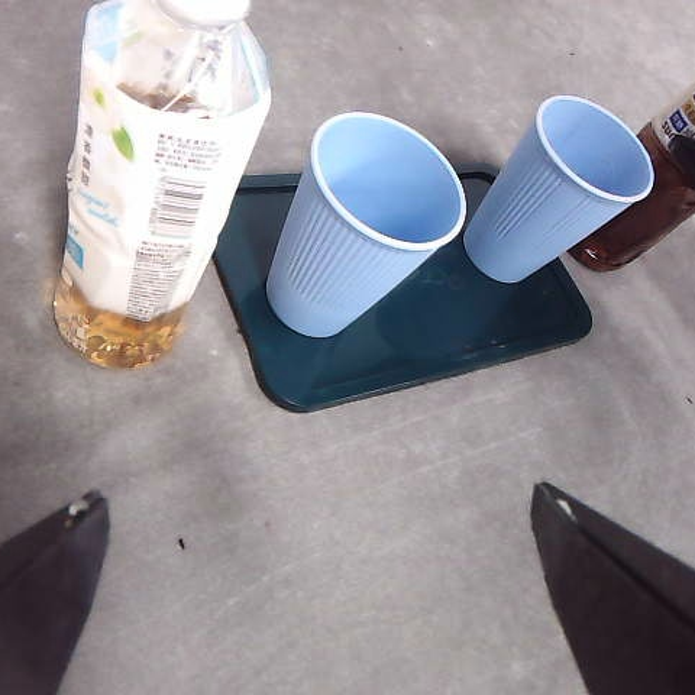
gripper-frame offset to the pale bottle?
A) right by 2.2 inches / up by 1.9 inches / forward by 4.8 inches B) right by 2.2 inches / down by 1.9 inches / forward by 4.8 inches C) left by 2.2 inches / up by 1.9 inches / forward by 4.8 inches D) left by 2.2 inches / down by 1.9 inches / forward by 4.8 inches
C) left by 2.2 inches / up by 1.9 inches / forward by 4.8 inches

